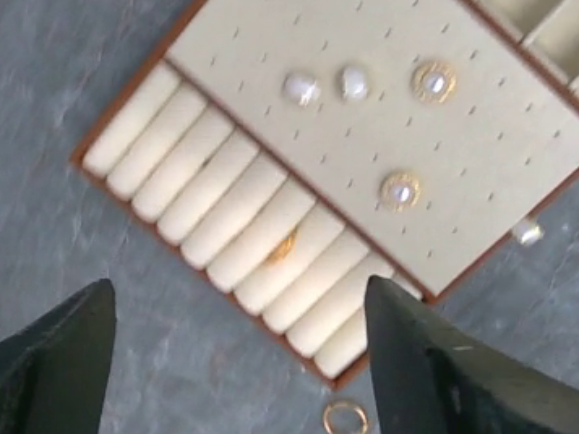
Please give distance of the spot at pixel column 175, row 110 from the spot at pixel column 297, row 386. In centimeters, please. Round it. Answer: 15
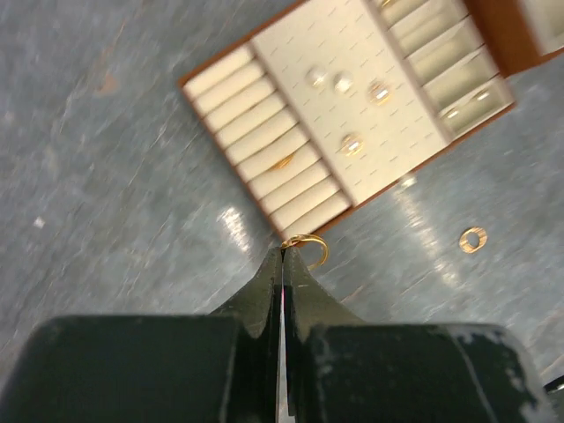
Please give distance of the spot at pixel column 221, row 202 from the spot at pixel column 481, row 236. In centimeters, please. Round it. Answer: 23
